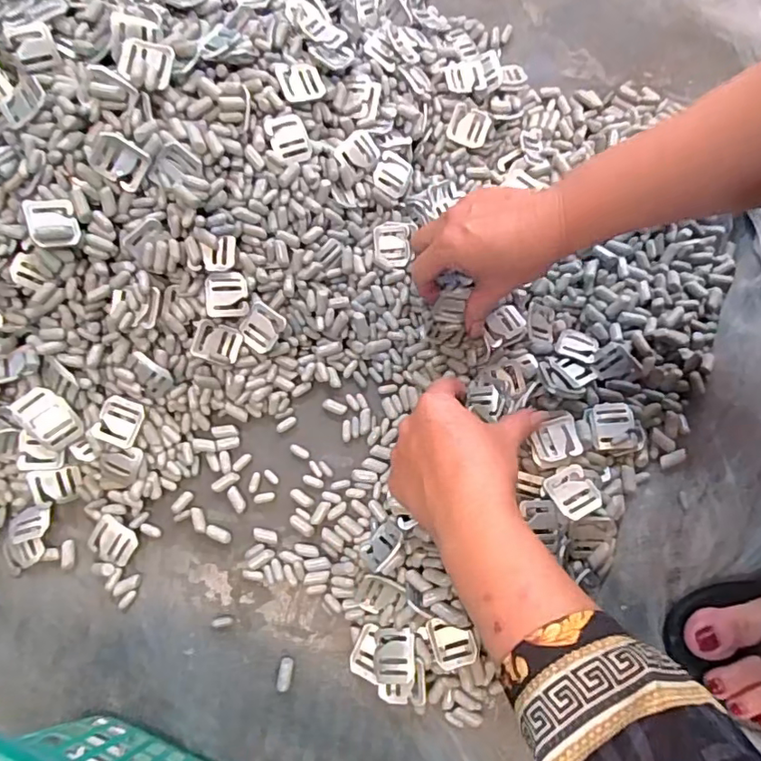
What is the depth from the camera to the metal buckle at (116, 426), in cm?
39.6
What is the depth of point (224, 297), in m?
0.40
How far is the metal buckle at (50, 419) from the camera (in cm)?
38.8
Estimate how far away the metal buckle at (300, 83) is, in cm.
41.6
